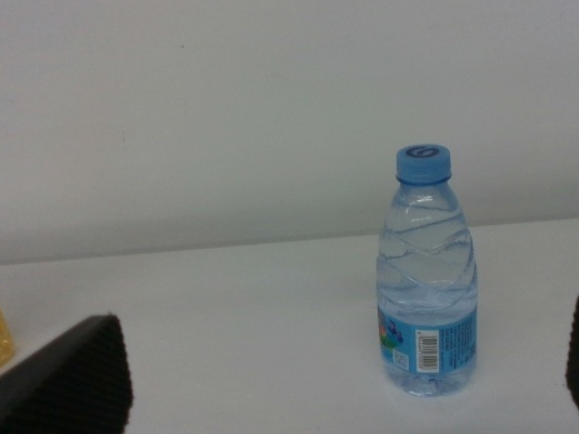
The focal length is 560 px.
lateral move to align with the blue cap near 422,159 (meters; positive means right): +0.046
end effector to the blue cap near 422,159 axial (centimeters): 20.3
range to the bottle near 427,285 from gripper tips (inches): 8.7
